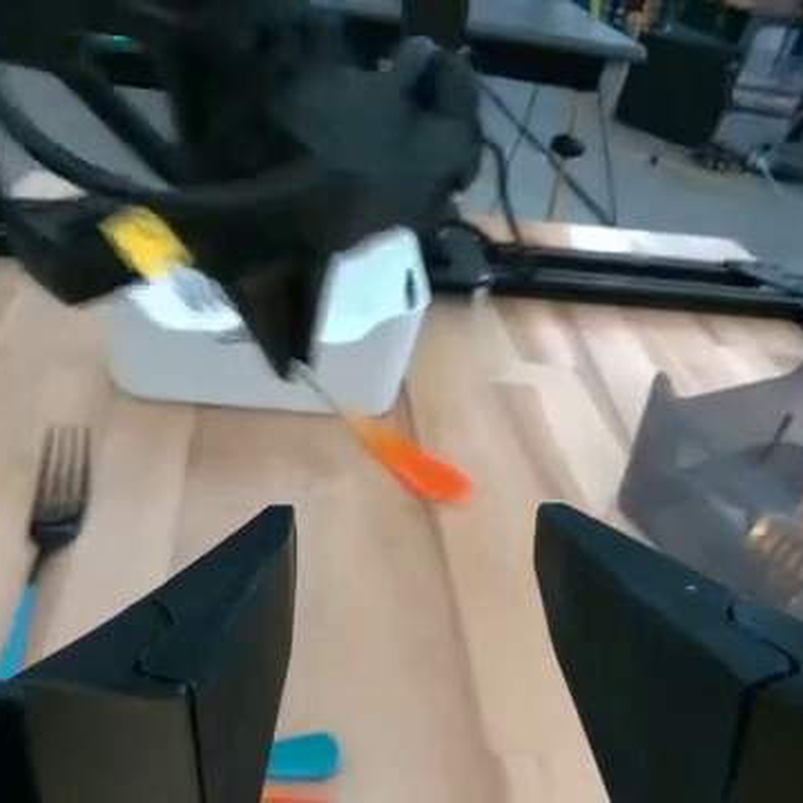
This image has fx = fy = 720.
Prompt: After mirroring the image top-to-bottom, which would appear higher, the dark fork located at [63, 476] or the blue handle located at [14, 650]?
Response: the blue handle

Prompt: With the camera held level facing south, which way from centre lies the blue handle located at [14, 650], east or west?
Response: east

